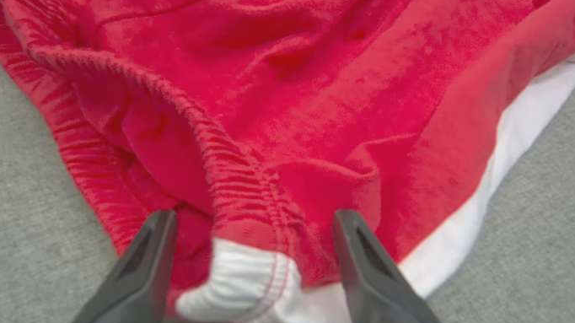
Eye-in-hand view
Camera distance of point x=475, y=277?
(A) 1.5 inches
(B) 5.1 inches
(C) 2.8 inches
B
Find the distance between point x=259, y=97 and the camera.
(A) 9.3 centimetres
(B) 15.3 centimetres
B
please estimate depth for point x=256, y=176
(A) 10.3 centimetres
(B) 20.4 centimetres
A
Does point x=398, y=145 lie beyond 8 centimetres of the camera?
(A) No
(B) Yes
B
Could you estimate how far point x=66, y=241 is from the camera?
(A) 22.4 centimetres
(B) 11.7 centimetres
B
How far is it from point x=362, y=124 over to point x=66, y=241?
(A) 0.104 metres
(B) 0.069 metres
A
